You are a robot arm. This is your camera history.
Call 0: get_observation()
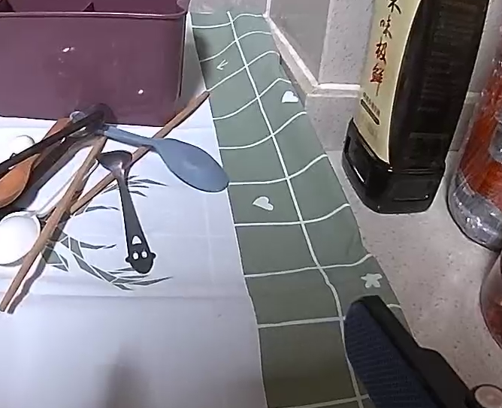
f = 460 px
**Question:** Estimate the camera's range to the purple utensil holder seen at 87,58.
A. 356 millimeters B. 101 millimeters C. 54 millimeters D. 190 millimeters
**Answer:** A

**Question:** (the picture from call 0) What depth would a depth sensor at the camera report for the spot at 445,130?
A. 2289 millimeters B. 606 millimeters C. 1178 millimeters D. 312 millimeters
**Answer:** D

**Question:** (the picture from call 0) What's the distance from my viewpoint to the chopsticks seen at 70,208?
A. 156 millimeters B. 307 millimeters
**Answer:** B

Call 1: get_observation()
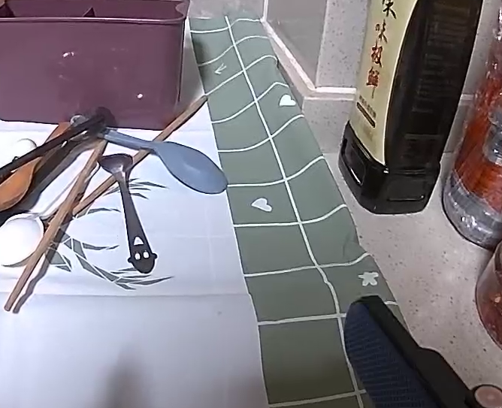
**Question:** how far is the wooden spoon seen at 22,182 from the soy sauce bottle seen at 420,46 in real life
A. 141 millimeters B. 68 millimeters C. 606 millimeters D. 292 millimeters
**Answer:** D

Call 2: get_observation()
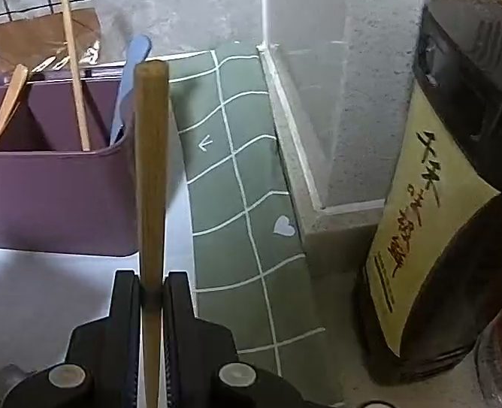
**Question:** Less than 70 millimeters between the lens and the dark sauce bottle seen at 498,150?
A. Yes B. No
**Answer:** B

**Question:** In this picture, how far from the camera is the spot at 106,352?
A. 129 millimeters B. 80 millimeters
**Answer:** B

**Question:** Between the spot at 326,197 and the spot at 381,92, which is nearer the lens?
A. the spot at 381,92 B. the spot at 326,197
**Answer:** A

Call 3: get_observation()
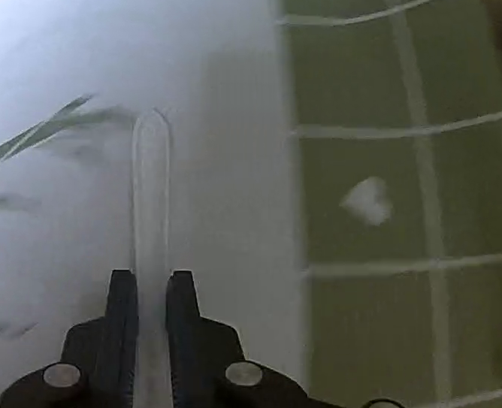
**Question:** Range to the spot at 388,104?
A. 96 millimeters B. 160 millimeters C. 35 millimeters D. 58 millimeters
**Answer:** B

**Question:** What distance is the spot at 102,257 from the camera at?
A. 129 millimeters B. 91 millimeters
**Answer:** A

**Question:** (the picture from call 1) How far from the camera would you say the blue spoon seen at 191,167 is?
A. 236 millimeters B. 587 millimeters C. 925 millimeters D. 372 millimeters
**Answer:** D

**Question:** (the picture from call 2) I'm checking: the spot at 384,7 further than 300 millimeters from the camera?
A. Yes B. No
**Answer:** B

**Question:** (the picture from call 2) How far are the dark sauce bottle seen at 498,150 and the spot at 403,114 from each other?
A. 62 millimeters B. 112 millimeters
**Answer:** B

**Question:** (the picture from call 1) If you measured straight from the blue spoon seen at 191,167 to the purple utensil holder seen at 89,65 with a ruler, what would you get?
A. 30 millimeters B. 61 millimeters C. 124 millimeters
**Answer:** C

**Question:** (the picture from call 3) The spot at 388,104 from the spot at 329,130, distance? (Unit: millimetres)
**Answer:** 26 millimeters

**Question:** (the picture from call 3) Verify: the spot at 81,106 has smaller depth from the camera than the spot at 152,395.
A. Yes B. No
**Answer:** B

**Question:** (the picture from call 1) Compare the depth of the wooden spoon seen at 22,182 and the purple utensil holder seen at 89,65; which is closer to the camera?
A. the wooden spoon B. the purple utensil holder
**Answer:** A

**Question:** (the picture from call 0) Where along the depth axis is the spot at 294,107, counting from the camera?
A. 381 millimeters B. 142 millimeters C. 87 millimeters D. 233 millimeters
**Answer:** A

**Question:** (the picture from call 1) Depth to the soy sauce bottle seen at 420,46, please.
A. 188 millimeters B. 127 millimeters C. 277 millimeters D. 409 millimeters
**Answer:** C

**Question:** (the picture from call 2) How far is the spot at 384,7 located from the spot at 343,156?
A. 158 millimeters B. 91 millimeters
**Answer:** B

